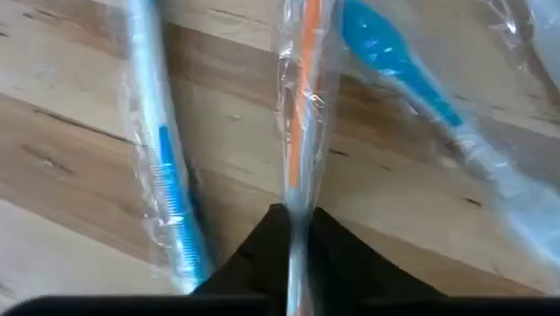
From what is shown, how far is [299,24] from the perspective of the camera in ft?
0.36

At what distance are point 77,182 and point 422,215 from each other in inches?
5.09

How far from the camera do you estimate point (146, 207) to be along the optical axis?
13.2 centimetres

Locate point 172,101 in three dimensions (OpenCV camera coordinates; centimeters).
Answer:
(-3.8, -2.0, 12.3)

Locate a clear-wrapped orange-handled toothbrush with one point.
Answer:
(305, 96)

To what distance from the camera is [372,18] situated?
0.342ft

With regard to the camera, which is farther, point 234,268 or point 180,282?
point 180,282

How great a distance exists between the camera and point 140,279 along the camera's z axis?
0.14 metres

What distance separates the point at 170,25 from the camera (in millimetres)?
121

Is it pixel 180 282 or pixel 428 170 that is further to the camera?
pixel 180 282

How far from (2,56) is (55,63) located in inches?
1.00

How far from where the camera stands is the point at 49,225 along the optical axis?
0.14 meters

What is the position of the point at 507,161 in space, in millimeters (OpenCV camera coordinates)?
(67, 1, 103)

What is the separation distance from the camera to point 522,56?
98 millimetres

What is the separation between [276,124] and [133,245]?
0.07 meters

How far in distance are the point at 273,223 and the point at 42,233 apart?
11.3cm

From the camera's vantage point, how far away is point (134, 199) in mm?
132

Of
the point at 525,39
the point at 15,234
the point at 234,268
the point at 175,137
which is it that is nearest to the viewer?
the point at 234,268
